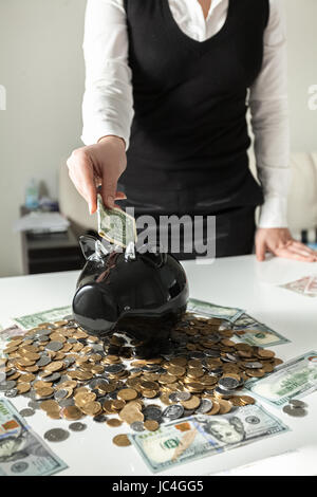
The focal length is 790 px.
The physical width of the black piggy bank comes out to 12.9 cm.
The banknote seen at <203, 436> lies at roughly 81.8 cm from the camera.
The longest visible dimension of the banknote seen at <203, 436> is 15.2 cm.
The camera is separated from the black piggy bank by 91.8 cm.
